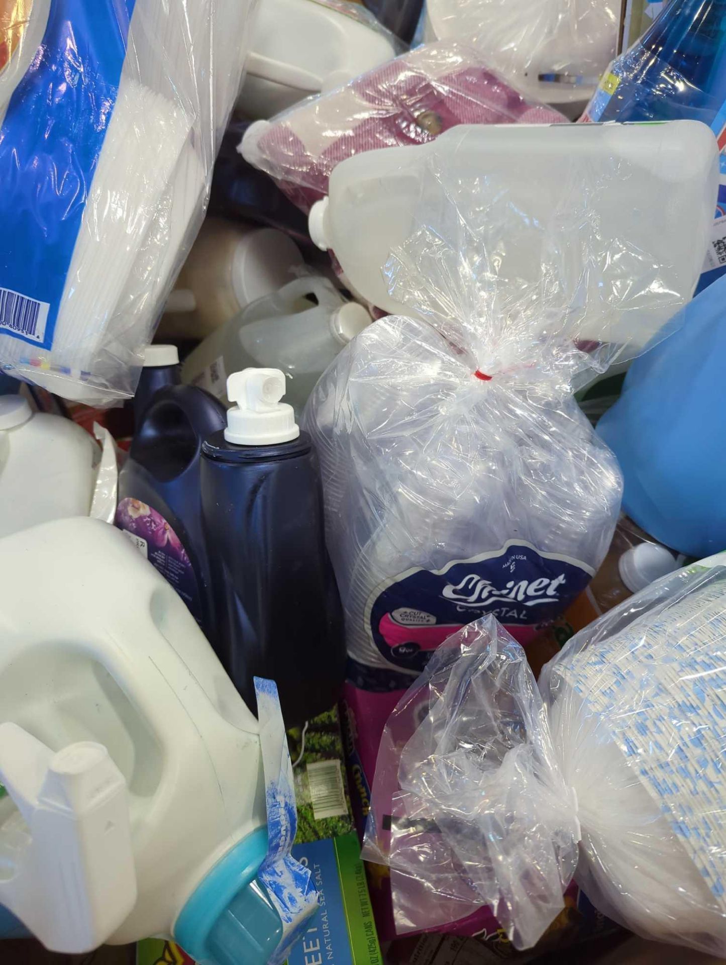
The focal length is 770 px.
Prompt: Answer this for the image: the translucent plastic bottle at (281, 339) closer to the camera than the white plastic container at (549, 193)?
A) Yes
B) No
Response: B

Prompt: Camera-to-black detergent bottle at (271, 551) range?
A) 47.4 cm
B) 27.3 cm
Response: A

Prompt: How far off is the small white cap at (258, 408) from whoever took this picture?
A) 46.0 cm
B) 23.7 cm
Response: A

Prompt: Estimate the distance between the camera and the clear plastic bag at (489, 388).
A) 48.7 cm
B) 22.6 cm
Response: A

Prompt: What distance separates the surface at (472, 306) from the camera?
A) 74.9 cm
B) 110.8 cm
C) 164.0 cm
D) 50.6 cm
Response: D

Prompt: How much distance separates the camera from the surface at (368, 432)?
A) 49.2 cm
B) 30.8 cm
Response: A

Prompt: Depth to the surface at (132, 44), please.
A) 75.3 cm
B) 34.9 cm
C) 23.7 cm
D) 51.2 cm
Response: D

